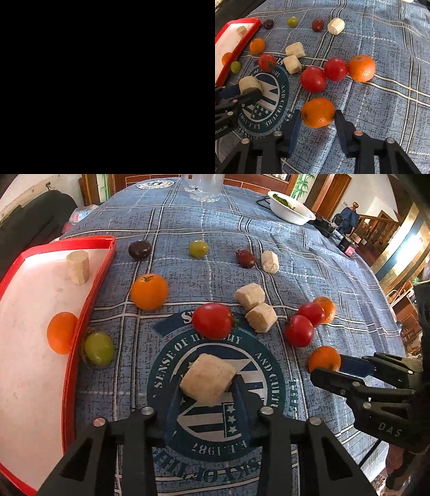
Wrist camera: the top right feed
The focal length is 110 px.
How far is the blue plaid tablecloth at pixel x=395, y=50 from me, looking through this camera? Use a full sentence.
The estimated depth of the blue plaid tablecloth at pixel x=395, y=50 from the camera is 14.9cm.

How far is the surface at x=351, y=159 from me, looking through this camera? Use a full sentence.
The estimated depth of the surface at x=351, y=159 from the camera is 10.9cm.

How far is the surface at x=336, y=64 from me, looking through this camera? Use a full sentence.
The estimated depth of the surface at x=336, y=64 from the camera is 12.6cm.

How far is the surface at x=376, y=107 from me, looking through this camera? Use a full sentence.
The estimated depth of the surface at x=376, y=107 from the camera is 12.8cm.

How far is the surface at x=383, y=97 from me, looking through this camera? Use a full sentence.
The estimated depth of the surface at x=383, y=97 from the camera is 13.0cm.

How far is the surface at x=340, y=19 from me, looking through this camera? Use a full sentence.
The estimated depth of the surface at x=340, y=19 from the camera is 16.6cm.

what depth is the surface at x=297, y=22 at
Use a full sentence.
The camera is separated from the surface at x=297, y=22 by 20.2cm.

